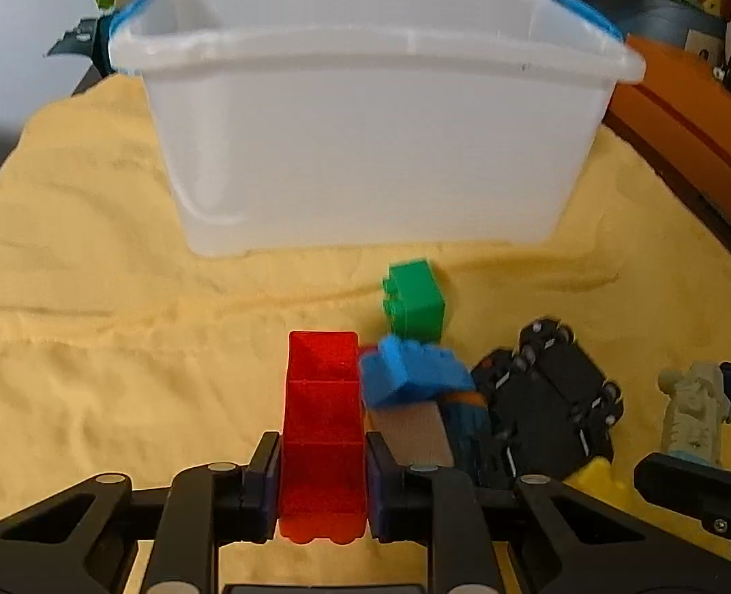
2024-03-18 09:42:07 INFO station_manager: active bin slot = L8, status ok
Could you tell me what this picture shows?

A dark gripper holds a long red toy brick above a yellow cloth, with other small toys nearby and a translucent white tub behind them.

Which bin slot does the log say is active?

Slot L8

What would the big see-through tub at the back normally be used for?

It is normally used for storing or carrying things.

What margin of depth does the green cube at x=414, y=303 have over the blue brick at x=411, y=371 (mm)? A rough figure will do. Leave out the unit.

45

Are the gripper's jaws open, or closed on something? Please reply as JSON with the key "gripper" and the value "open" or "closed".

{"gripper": "closed"}

